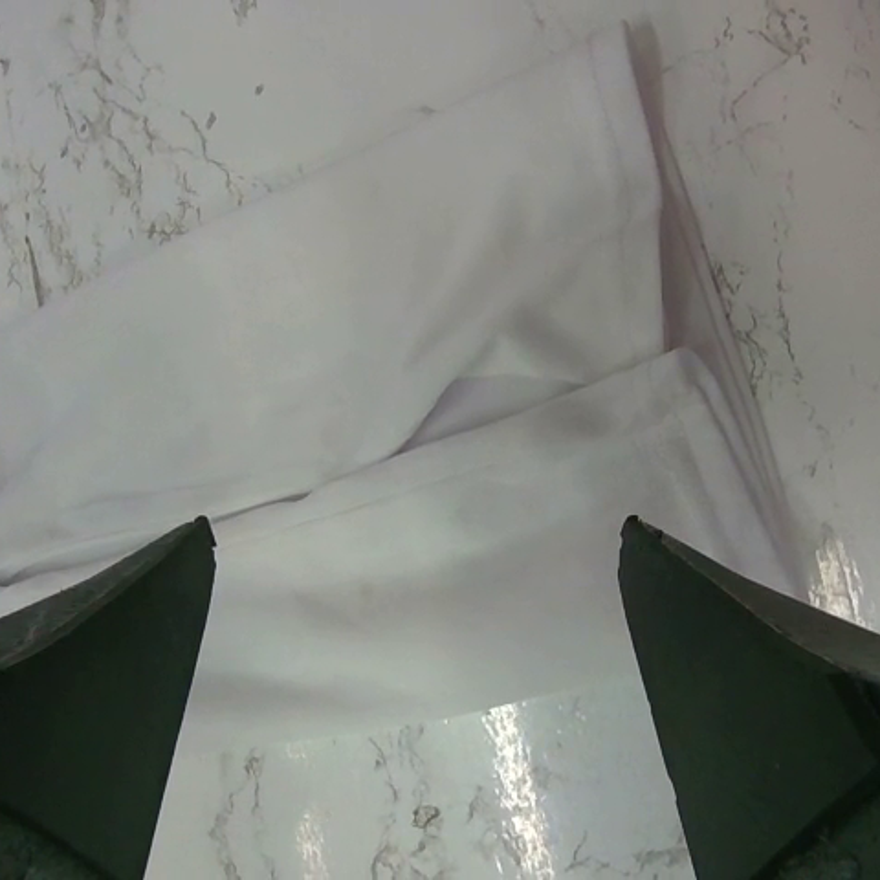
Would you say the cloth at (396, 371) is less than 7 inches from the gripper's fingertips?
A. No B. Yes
B
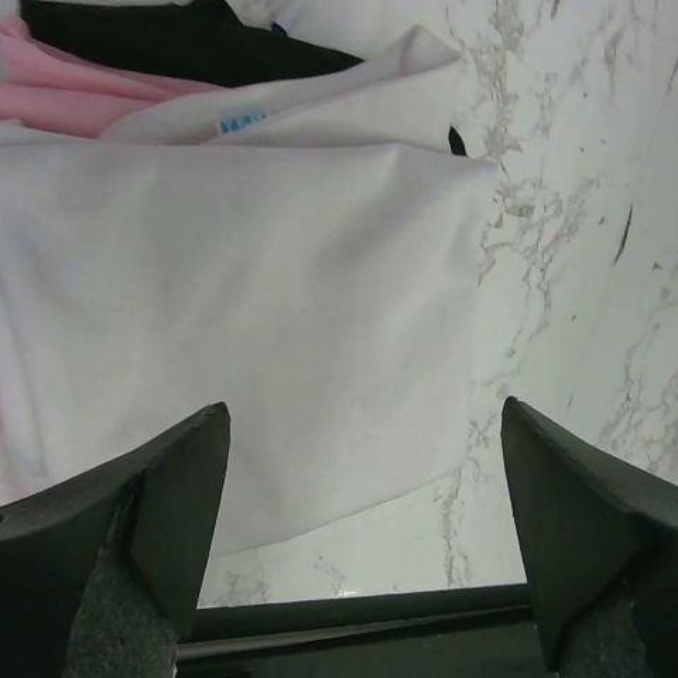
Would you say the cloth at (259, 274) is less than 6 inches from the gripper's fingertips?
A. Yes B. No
A
